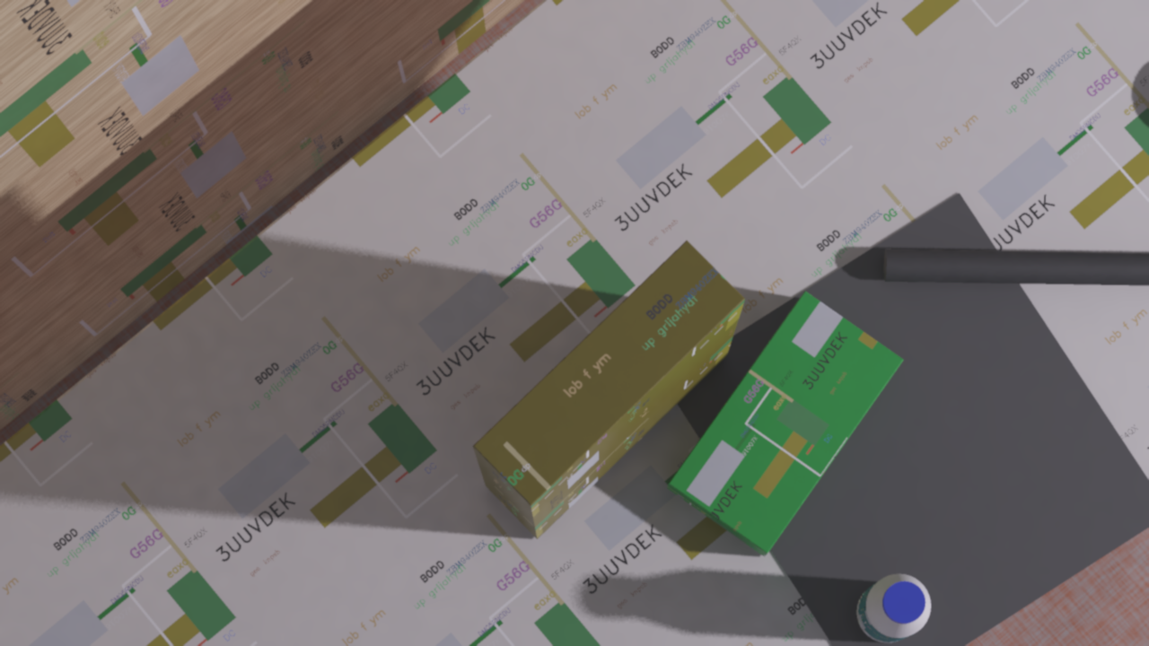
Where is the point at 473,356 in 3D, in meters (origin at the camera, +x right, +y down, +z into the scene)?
(-0.077, 0.026, 2.631)

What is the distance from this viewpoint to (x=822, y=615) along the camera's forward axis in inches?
102.42

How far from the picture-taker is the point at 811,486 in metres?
2.58

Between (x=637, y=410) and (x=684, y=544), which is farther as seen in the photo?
(x=684, y=544)

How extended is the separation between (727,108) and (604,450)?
358 mm

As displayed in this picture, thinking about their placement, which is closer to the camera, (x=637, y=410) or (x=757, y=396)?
(x=637, y=410)

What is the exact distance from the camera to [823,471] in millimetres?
2576

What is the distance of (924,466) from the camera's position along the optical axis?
103.01 inches

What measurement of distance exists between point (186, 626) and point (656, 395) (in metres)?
0.45

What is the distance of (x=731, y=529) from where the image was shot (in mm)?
2583

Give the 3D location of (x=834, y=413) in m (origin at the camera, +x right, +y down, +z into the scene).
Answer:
(0.195, 0.068, 2.582)

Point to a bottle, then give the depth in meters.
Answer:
(893,608), 2.458 meters

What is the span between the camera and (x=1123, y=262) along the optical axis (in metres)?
2.61

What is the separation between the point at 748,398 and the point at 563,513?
166 millimetres

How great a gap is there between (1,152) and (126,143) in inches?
9.47

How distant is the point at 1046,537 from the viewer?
2609 mm

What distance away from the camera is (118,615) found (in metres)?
2.60
